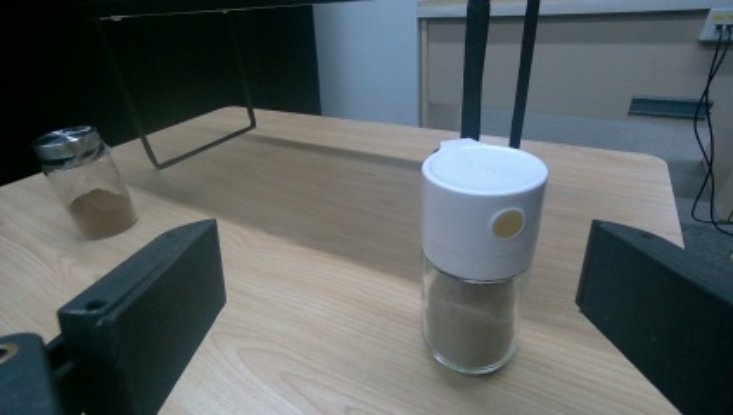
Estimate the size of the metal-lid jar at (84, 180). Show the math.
Actual span ≈ 14.4 cm
Edge pixels: (63, 130), (109, 236)
Apparent span = √((109 - 63)² + (236 - 130)²) = 116 px
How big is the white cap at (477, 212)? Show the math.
Actual span ≈ 8.8 cm
Edge pixels: (467, 276), (489, 145)
Apparent span = √((489 - 467)² + (276 - 145)²) = 133 px
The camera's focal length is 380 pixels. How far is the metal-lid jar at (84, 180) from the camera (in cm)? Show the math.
Distance = focal length × actual span / apparent span = 380 × 14.4 / 116 = 47.2 cm
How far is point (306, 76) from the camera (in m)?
2.08
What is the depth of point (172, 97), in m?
1.38
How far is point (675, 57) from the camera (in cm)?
137.2
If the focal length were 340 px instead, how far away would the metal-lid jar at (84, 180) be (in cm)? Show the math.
Distance = focal length × actual span / apparent span = 340 × 14.4 / 116 = 42.2 cm
